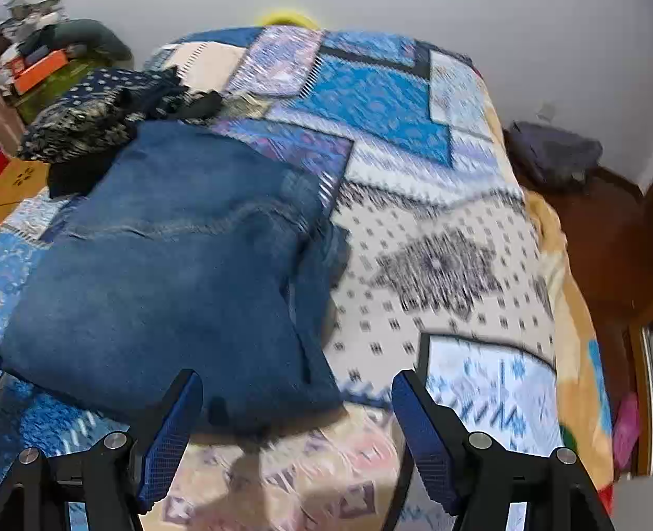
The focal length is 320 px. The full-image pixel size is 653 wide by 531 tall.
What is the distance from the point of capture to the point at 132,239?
0.188m

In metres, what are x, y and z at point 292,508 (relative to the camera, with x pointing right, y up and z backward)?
(-0.015, -0.123, -0.131)

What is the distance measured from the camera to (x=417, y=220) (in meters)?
0.314

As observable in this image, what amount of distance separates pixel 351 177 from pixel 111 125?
301 mm

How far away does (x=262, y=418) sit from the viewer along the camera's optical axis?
0.149 metres

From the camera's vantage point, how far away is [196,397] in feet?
0.316

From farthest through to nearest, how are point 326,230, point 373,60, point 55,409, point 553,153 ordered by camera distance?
point 553,153, point 373,60, point 326,230, point 55,409

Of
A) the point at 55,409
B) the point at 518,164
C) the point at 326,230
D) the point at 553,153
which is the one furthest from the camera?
the point at 518,164

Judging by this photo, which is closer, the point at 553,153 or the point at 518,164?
the point at 553,153

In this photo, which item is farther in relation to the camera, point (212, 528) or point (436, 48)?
point (436, 48)

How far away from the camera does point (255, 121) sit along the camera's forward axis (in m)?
0.376

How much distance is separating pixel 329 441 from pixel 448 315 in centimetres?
11.6

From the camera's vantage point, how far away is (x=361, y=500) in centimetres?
13.4

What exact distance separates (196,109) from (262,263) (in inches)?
13.80

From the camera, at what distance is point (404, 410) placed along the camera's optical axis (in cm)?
9.9

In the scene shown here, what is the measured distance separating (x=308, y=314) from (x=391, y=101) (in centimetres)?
46.9

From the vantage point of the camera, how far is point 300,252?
0.697ft

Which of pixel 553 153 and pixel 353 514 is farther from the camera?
pixel 553 153

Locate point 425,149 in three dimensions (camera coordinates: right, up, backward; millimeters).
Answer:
(147, 170, -438)

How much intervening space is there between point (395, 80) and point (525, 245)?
0.445 meters

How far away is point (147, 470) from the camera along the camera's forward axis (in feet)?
0.183

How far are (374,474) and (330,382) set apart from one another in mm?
56

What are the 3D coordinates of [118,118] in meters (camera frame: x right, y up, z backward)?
(-0.245, 0.187, -0.305)
